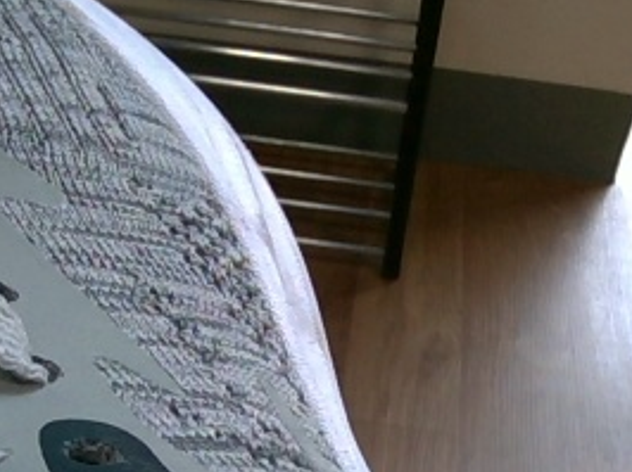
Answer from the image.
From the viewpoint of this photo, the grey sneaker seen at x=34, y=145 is 12.2 cm away.
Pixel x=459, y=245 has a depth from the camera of 102.2 cm.
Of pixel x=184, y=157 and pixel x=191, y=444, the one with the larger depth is pixel x=184, y=157.
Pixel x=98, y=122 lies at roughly 12.7 cm from the camera.
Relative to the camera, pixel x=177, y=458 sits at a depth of 8.0 cm.
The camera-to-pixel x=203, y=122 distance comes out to 14.3 cm.
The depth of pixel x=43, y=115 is 12.6 cm.
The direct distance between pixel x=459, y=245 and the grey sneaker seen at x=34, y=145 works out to 92.0 cm.
